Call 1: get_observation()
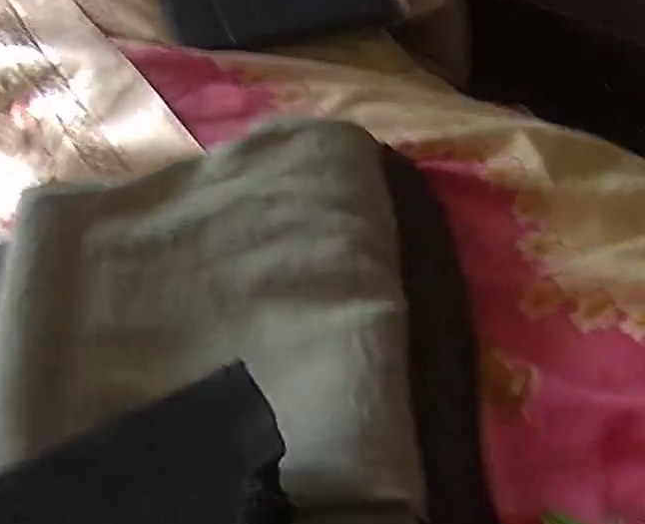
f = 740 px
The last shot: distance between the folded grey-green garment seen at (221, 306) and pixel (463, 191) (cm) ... 15.0
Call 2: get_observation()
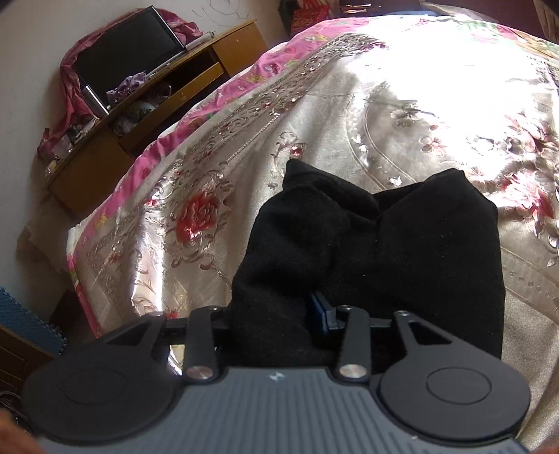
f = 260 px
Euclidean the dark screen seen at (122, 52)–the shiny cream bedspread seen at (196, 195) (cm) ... 129.1
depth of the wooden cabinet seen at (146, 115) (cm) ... 93.7
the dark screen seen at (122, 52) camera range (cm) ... 96.3
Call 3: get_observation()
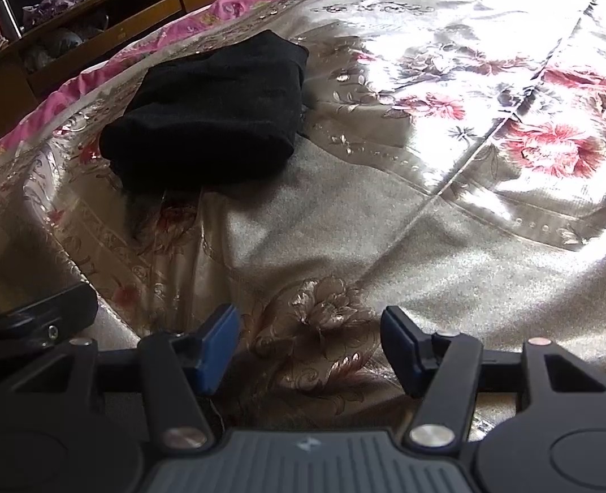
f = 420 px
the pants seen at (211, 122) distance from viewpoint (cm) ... 35.6
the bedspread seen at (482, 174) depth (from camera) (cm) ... 30.2
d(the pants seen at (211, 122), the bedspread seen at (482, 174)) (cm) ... 23.4
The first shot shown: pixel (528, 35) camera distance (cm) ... 55.3
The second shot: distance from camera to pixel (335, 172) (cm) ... 29.9
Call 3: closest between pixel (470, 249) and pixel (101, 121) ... pixel (470, 249)
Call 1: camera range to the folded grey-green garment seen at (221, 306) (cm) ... 31.0
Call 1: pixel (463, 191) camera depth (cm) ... 38.5
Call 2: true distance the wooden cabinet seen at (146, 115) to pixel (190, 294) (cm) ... 98.5
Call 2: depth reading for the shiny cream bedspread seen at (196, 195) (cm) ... 40.6
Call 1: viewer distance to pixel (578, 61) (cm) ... 52.4
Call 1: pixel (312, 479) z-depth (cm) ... 23.6
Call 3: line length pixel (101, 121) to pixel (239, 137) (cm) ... 39.2
